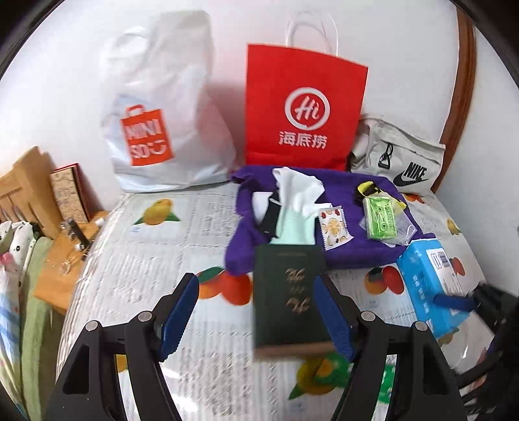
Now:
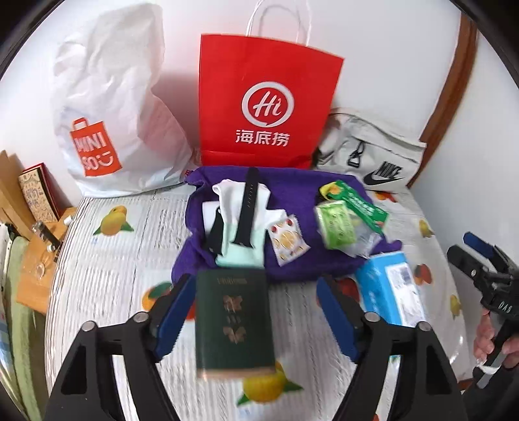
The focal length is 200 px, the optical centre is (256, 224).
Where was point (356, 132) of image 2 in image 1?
[384, 135]
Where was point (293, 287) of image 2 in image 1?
[342, 273]
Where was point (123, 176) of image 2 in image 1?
[172, 167]
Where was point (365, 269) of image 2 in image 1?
[407, 254]
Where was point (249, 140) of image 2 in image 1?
[291, 142]
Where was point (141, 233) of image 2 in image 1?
[188, 223]
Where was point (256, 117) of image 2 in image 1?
[298, 120]
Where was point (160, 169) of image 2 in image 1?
[209, 164]
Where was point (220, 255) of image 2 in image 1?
[274, 237]
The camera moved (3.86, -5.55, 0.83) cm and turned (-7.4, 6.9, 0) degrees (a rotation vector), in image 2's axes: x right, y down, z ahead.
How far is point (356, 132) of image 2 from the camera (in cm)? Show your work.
In image 1: (384, 135)
Lens distortion: too large to triangulate
Depth ≈ 35.0 cm
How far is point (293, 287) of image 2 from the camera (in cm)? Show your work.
In image 1: (342, 273)
Lens distortion: too large to triangulate
Depth ≈ 27.5 cm
